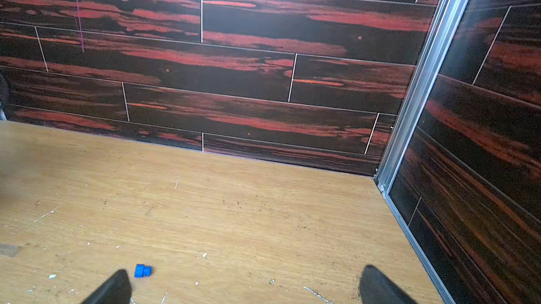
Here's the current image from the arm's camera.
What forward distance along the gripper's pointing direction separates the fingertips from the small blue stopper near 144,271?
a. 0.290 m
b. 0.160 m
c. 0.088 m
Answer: b
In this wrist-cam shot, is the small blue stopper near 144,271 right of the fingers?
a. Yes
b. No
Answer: b
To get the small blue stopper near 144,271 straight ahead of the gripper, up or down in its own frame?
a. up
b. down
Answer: b
